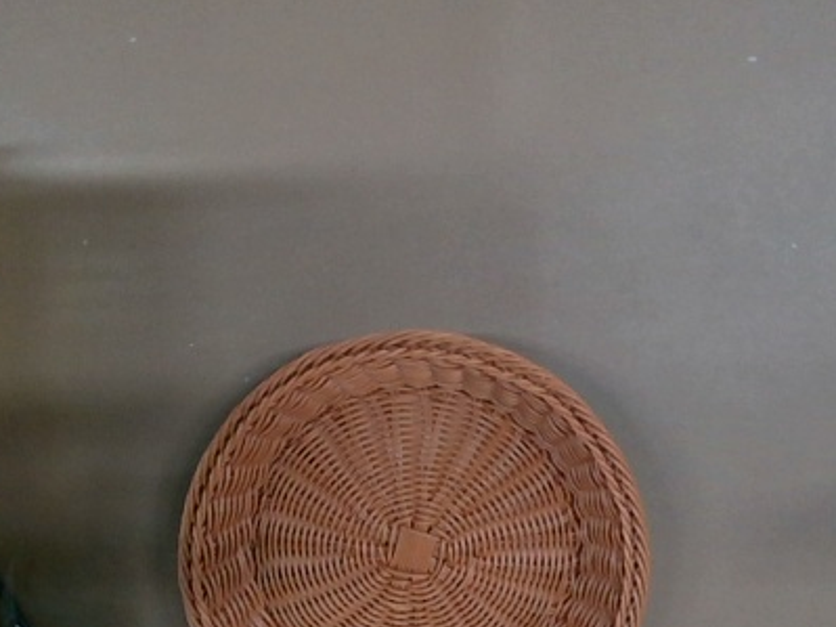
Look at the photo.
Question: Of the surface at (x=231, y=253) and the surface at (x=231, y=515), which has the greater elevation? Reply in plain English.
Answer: Of the surface at (x=231, y=253) and the surface at (x=231, y=515), the surface at (x=231, y=515) is higher.

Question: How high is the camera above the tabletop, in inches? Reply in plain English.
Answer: The lens's height over the tabletop is 21.3 in.

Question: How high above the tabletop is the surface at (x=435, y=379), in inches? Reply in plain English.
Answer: The surface at (x=435, y=379) is 1.1 in above the tabletop.

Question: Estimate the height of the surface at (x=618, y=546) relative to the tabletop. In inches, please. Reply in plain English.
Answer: Measured up from the tabletop, the surface at (x=618, y=546) is at 2.0 in.

